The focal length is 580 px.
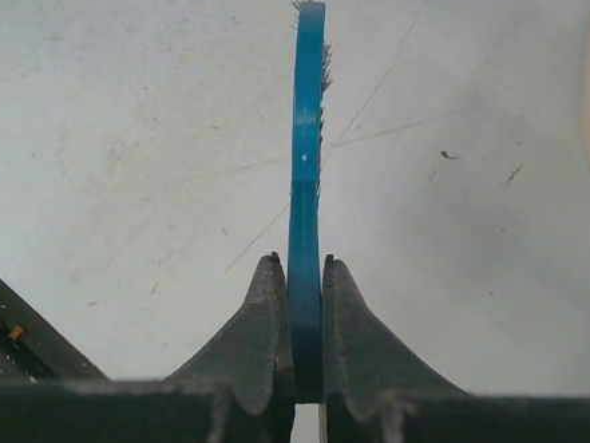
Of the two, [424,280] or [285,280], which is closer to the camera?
[285,280]

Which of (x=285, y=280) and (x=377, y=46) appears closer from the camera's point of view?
(x=285, y=280)

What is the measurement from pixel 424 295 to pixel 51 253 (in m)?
0.243

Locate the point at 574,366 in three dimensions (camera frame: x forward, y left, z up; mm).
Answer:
(352, -173, -89)

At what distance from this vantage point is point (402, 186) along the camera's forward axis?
38.9 cm

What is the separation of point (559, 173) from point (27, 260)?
0.361 m

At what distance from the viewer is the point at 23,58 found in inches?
16.76

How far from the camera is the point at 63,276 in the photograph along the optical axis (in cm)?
37.7

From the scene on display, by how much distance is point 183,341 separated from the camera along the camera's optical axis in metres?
0.363

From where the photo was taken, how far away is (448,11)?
0.429 m

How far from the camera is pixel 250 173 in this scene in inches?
15.53

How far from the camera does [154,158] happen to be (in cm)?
39.9

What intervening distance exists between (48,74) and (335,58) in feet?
0.685

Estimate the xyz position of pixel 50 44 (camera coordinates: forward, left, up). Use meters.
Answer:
(0.428, 0.181, 0.131)

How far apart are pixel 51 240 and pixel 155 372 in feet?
0.370

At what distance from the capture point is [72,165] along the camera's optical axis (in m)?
0.400

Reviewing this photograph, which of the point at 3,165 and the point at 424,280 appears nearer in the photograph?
the point at 424,280

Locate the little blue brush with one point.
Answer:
(308, 123)
